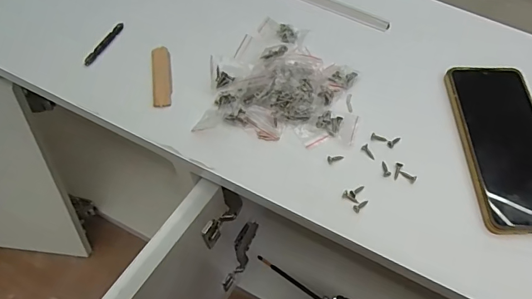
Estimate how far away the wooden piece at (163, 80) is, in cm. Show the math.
Edges: (160, 46), (163, 107)
Actual size ≈ 6.1 cm
Size in the image = √((163 − 160)² + (107 − 46)²) = 61 px
Focal length ≈ 410 px
Depth = focal length × actual size / size in the image = 410 × 6.1 / 61 = 41.0 cm
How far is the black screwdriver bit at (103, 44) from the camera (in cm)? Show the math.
Edges: (123, 23), (84, 65)
Actual size ≈ 6.0 cm
Size in the image = √((123 − 84)² + (65 − 23)²) = 57 px
Depth = focal length × actual size / size in the image = 410 × 6.0 / 57 = 43.2 cm
